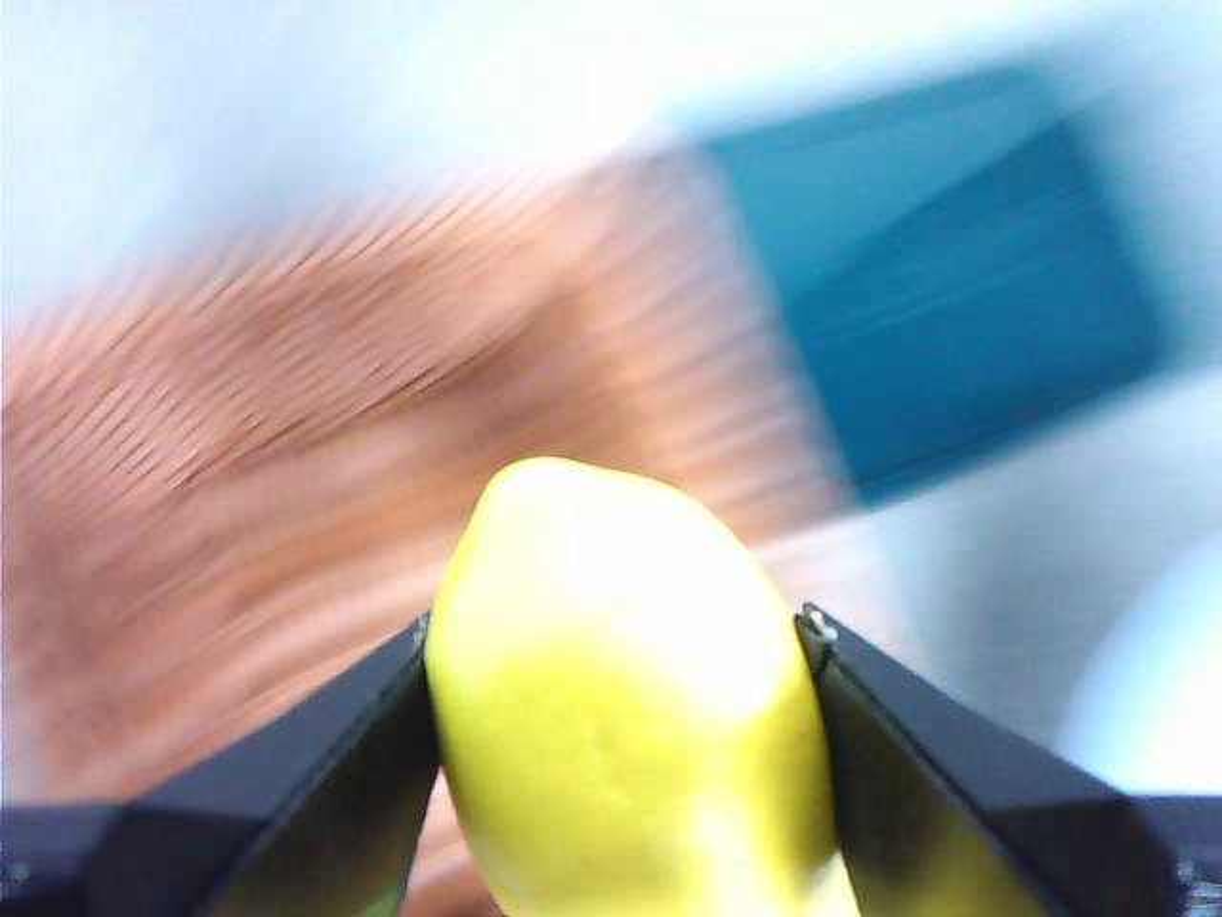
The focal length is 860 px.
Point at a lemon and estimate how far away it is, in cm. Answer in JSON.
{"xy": [634, 753], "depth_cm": 9.5}
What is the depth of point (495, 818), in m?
0.101
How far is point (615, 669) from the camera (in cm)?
9.8
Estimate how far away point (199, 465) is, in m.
0.261
